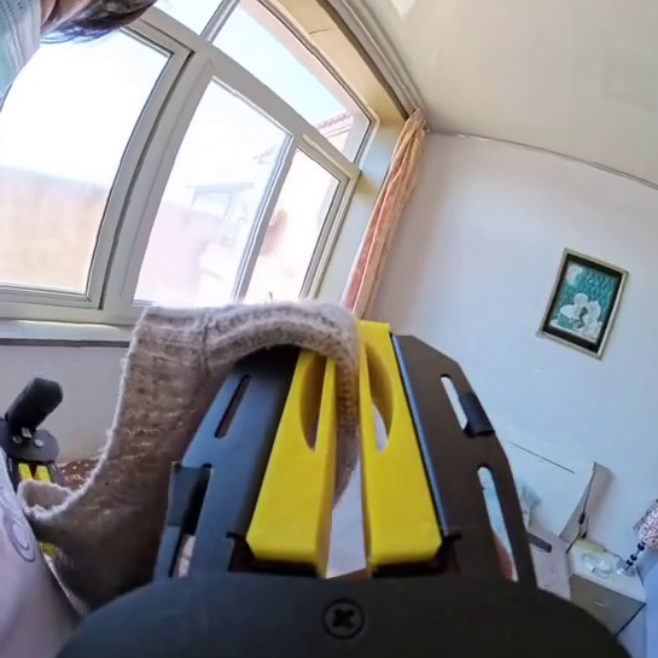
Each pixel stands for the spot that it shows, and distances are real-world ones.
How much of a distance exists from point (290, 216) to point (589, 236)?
2.346 m

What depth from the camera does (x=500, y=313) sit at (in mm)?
2405

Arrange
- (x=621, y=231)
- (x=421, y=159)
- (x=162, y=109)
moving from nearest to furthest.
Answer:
(x=162, y=109), (x=621, y=231), (x=421, y=159)

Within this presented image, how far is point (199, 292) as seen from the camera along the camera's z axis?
6.511 ft

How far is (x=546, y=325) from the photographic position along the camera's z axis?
2.213 meters

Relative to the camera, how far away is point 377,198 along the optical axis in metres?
2.645

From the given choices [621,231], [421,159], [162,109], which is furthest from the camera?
[421,159]

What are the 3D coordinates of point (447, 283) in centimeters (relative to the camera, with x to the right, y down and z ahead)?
(97.3, -39.3, 264.7)

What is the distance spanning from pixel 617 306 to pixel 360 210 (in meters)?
2.240

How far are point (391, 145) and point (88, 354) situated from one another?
2.747 metres

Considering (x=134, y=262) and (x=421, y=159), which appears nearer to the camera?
(x=134, y=262)

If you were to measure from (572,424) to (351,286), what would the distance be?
2.036 metres

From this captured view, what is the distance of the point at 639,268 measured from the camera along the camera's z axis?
6.049 feet

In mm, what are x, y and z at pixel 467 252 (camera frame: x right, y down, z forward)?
(1134, -647, 2580)

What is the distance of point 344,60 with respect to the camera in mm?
2091

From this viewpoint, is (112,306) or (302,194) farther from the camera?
(302,194)

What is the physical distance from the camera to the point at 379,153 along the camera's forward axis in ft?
9.031

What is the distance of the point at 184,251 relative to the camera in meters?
1.809

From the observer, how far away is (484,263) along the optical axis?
2503 millimetres

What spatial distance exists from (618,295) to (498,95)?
5.787ft

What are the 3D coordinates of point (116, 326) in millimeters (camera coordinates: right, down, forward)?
(-1081, -32, 1520)

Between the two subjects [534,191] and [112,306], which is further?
[534,191]

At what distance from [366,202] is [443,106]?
1.096 meters
